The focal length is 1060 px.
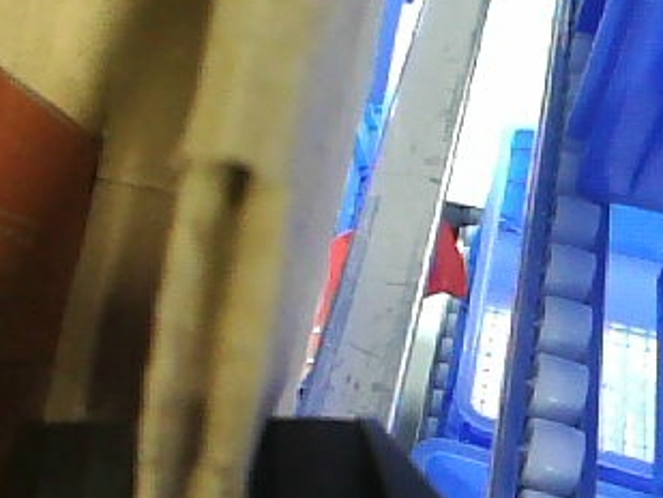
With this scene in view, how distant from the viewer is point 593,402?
1.608ft

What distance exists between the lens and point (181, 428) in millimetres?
76

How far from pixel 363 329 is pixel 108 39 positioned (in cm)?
25.9

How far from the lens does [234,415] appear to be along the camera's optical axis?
7.6 cm

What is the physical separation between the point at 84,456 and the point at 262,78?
0.04 metres

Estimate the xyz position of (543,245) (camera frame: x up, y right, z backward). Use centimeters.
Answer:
(0.2, 10.3, -53.8)

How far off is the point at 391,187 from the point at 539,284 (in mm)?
84

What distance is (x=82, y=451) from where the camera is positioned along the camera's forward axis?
0.09 metres

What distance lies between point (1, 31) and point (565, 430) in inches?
12.49

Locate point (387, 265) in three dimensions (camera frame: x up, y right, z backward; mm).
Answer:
(-8, 26, -510)

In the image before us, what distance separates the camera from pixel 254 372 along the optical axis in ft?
0.25

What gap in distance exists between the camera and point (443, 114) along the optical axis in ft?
1.91

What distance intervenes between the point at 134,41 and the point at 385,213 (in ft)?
0.94

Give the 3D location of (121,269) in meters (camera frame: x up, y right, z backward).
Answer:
(-0.005, -0.048, -0.242)

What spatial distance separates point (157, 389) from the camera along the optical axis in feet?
0.25

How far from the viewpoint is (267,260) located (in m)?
0.07

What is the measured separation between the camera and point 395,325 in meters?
0.49

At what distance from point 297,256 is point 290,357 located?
22 mm
